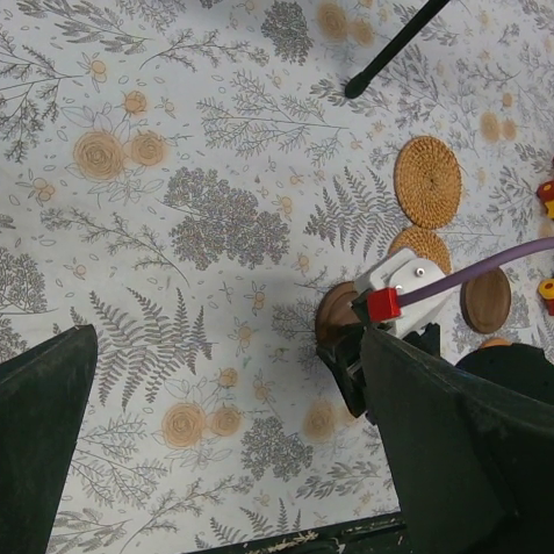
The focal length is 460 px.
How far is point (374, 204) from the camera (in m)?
0.49
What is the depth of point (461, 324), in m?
0.56
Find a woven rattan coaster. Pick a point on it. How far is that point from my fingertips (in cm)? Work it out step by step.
Where the fingertips would meet: at (229, 338), depth ≈ 14.9 cm
Woven rattan coaster: at (426, 167), depth ≈ 52.4 cm
Ahead = object depth − fingertip depth = 52.4 − 14.9 = 37.5 cm
Right of the fingertips ≈ 22.5 cm
Down from the fingertips ≈ -15.1 cm
Distance = √(ahead² + right² + down²) = √(37.5² + 22.5² + (-15.1)²) = 46.3 cm
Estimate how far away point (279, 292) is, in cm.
44.0
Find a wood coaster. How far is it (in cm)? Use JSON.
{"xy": [487, 295], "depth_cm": 56.7}
